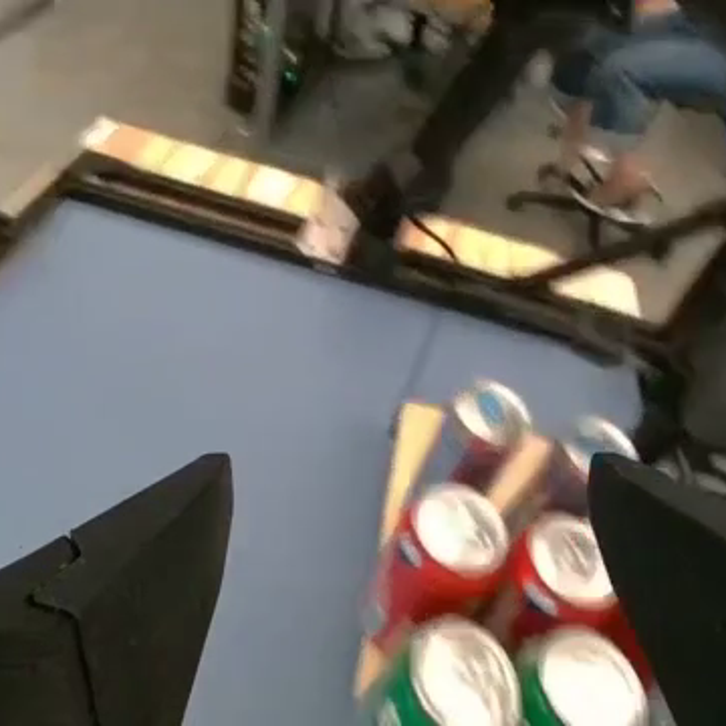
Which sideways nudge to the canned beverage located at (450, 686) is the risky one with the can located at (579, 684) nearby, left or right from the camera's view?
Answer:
right
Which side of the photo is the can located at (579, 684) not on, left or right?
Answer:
left
